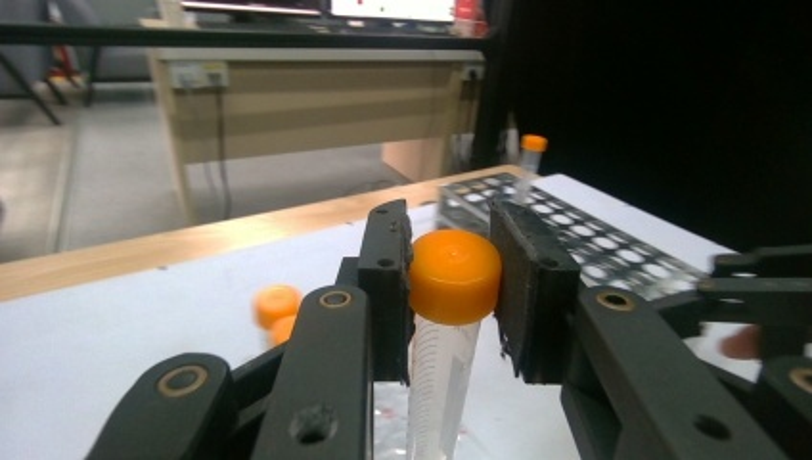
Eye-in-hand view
What is the position of the orange-capped tube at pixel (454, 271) expressed in the camera frame? Axes: x right, y down, z forward. Answer in inches. Answer: (0.4, 0.3, 3.5)
